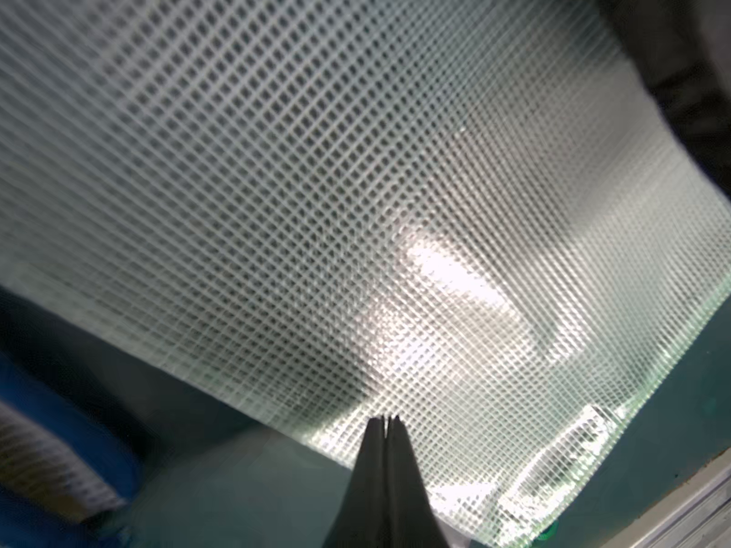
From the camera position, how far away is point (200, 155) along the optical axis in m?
0.074

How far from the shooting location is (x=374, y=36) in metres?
0.073

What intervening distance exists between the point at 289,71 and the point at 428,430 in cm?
11.9

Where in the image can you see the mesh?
(336, 191)

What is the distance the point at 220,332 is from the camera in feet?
0.293

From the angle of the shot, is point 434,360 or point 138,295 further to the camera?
point 434,360

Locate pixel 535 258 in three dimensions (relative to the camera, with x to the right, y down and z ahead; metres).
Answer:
(0.059, -0.005, 0.101)

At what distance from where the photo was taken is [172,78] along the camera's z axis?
6.8cm

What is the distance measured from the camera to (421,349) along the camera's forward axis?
10.7 centimetres

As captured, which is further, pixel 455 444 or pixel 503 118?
pixel 455 444

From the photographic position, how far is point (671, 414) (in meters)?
0.165

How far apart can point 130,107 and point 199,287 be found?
40mm

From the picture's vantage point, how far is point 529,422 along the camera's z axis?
0.128 meters

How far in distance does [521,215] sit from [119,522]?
0.149m

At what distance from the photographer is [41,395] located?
78 millimetres

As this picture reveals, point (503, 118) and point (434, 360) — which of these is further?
point (434, 360)

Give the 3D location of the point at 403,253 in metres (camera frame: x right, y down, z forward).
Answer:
(0.012, -0.006, 0.093)
